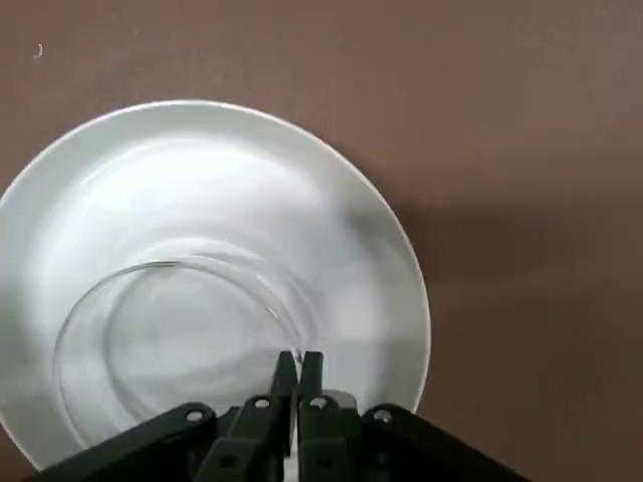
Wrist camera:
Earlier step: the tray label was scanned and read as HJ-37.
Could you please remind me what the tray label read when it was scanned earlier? HJ-37
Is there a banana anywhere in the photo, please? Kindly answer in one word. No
Estimate the camera's range to the surface at (468,150). Give it in centimetres. 15.9 cm.
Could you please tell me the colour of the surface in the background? Brown
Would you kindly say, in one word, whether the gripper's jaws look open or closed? Closed
